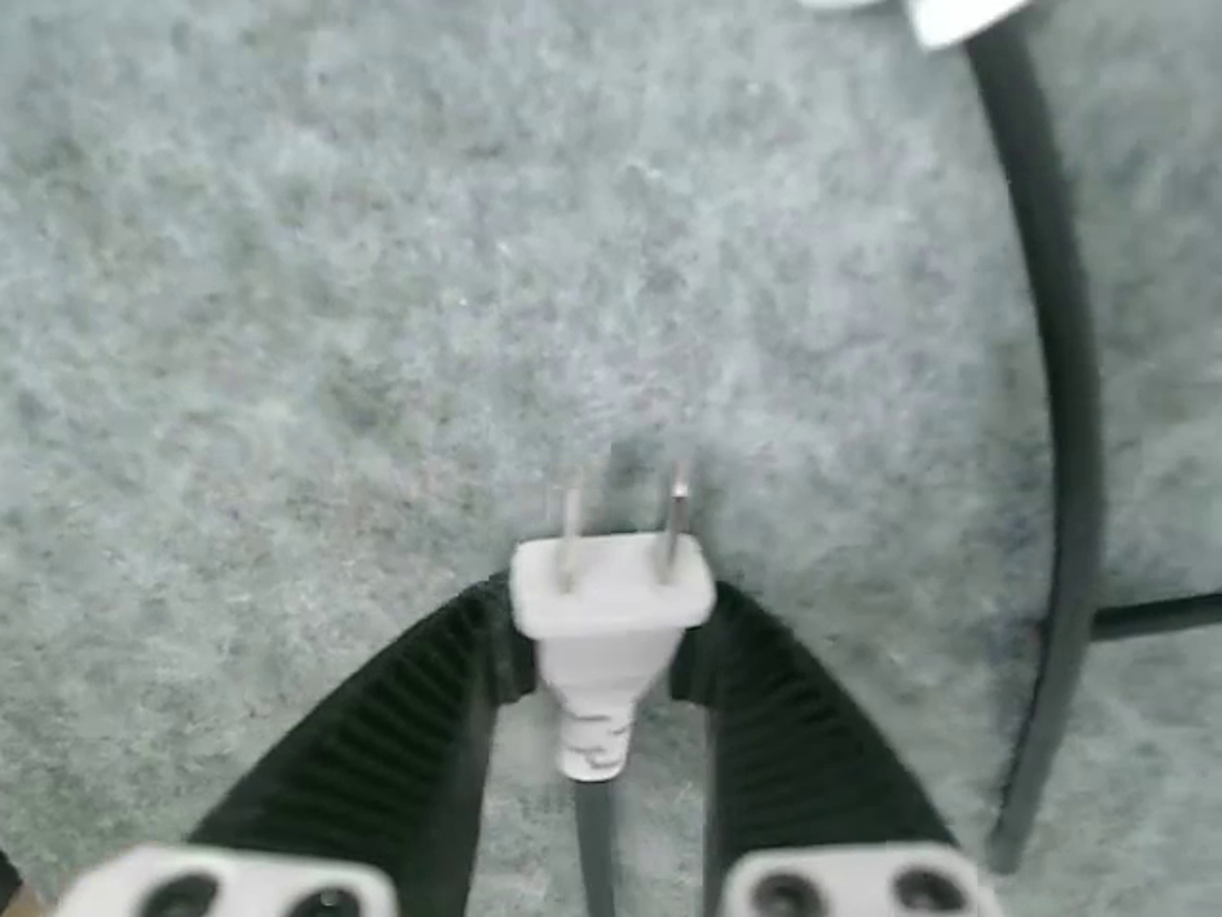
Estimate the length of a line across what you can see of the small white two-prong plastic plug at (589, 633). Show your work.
Physical size ~ 2.3 cm
Endpoints: (510, 588), (659, 673)
Apparent size = sqrt((659 - 510)**2 + (673 - 588)**2) = 172 px
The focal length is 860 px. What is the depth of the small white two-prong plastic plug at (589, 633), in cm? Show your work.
Depth = focal length * physical size / apparent size = 860 * 2.3 / 172 = 11.5 cm
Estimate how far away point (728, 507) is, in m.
0.116
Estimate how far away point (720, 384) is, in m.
0.108
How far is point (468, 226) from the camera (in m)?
0.099
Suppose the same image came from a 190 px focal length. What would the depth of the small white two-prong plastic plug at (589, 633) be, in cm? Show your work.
Depth = focal length * physical size / apparent size = 190 * 2.3 / 172 = 2.5 cm
